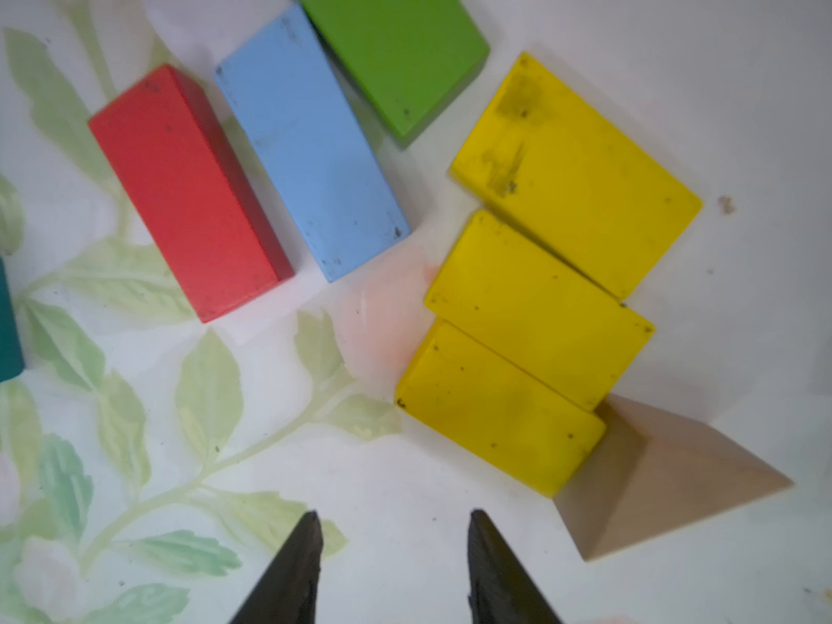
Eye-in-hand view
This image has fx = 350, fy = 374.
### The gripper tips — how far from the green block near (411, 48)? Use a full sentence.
The Euclidean distance from the gripper fingertips to the green block near (411, 48) is 0.117 m.

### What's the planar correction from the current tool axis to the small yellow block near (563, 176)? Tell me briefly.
Shift 0.045 m to the right and 0.079 m up.

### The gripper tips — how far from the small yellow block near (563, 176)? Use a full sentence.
The Euclidean distance from the gripper fingertips to the small yellow block near (563, 176) is 0.099 m.

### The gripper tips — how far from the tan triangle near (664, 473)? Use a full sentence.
The Euclidean distance from the gripper fingertips to the tan triangle near (664, 473) is 0.076 m.

